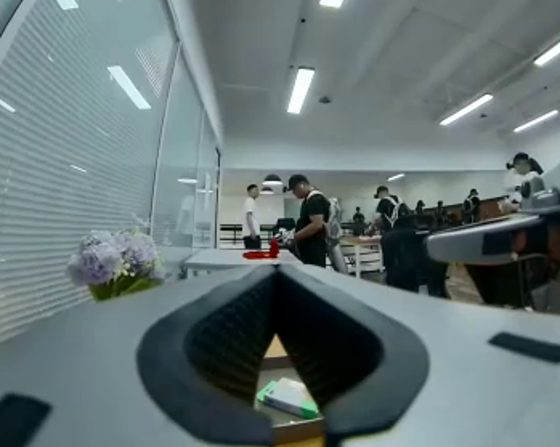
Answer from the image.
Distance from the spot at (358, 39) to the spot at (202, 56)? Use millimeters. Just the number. 2115
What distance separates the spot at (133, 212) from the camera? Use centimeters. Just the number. 106.1
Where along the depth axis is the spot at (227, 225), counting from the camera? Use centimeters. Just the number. 477.4
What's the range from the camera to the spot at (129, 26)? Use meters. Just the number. 0.684
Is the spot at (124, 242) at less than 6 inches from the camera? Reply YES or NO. NO.
